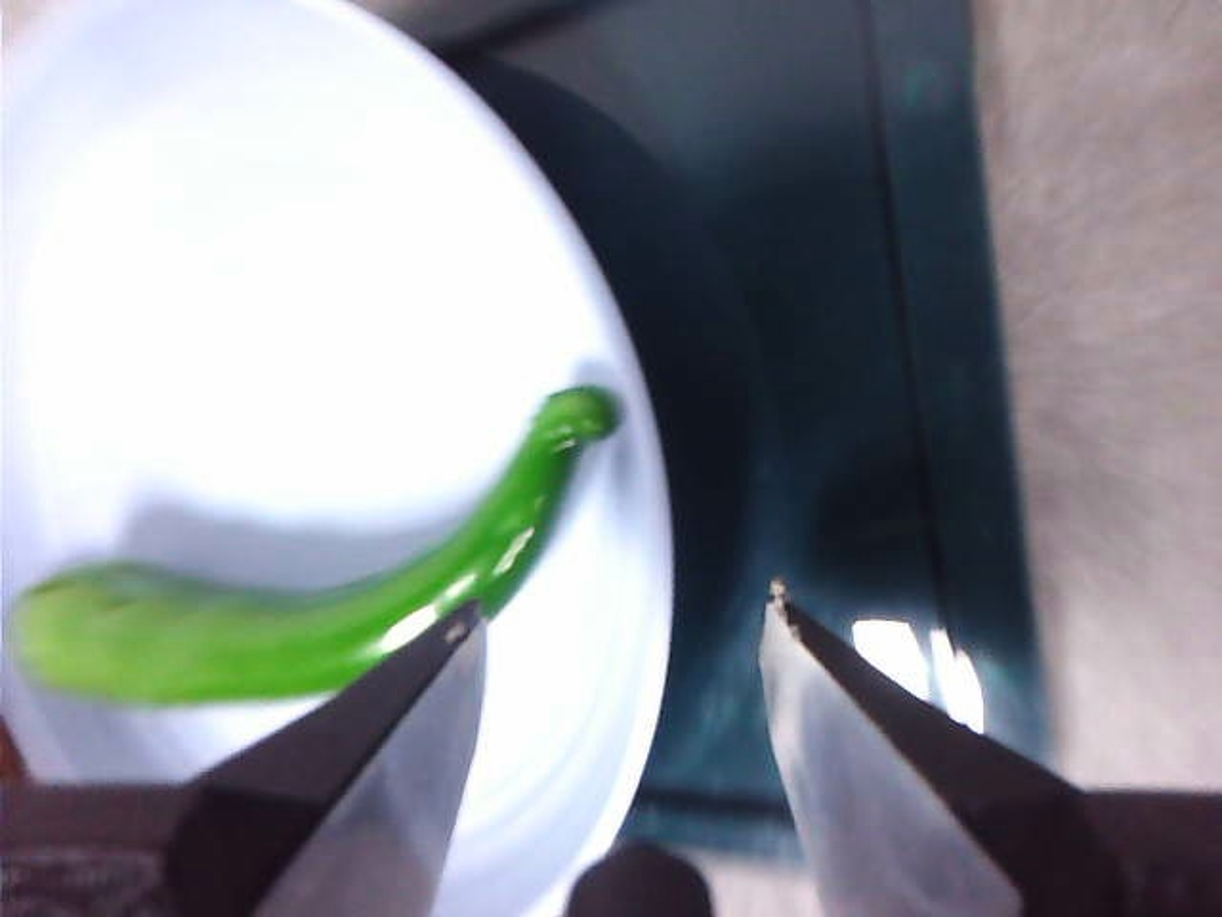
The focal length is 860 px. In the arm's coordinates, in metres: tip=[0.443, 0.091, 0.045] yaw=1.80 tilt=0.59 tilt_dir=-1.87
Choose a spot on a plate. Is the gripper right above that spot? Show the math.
Plate: at (251, 251)
Spot straight below the gripper: (646, 611)
Gap right in the image ≈ -0.102 m
Gap up in the image ≈ 0.065 m
Image right, in the arm's axes = (cos(yaw), sin(yaw)) = (cos(1.80), sin(1.80)) = (-0.227, 0.974)
Image up, in the arm's axes = (-sin(yaw), cos(yaw)) = (-0.974, -0.227)
Move = gap right × image right + gap up × image up = -0.102 × (-0.227, 0.974) + 0.065 × (-0.974, -0.227) = (-0.040, -0.114) m
New position = tip + move = (0.443, 0.091) + (-0.040, -0.114) = (0.403, -0.023) m
Length of the move = √((-0.040)² + (-0.114)²) = 0.121 m
Lined up (within 0.02 m)? 0.121 ≥ 0.02, so no
